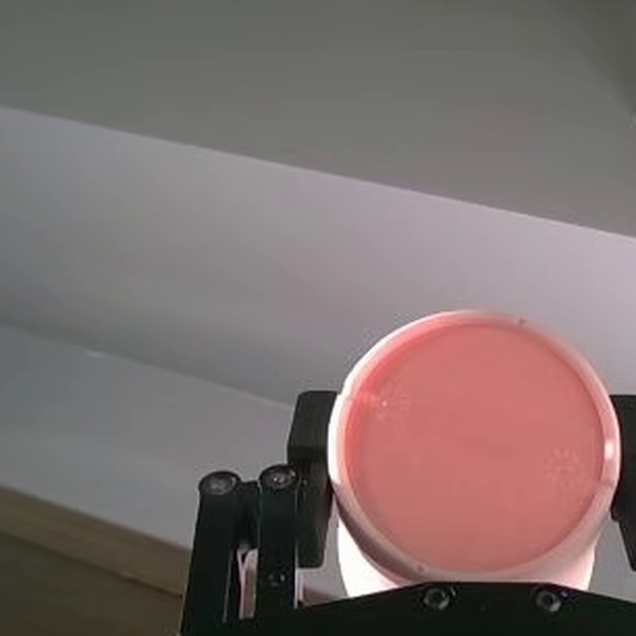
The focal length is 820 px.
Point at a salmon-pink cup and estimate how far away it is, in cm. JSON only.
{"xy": [474, 427], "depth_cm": 15.6}
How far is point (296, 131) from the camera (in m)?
0.763
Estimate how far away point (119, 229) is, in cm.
92.2
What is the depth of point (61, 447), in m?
1.160
